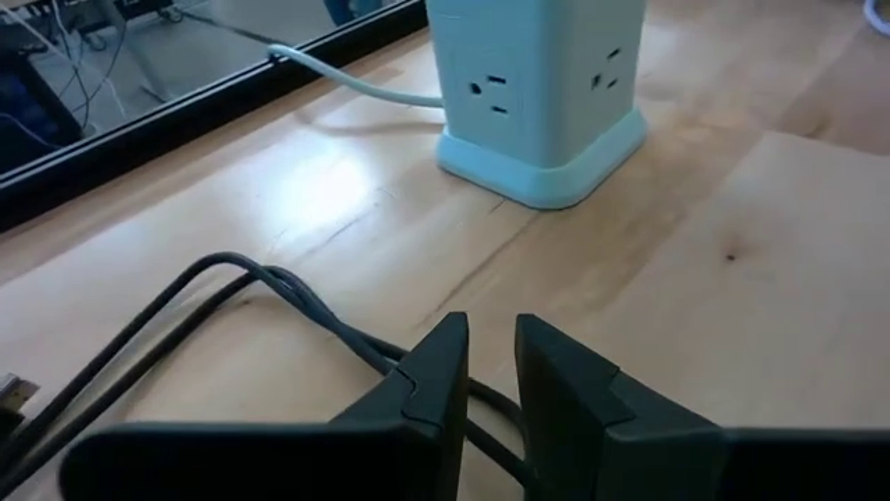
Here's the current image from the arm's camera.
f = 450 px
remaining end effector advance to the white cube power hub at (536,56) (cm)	7.4
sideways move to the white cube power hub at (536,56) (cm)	2.0 to the right
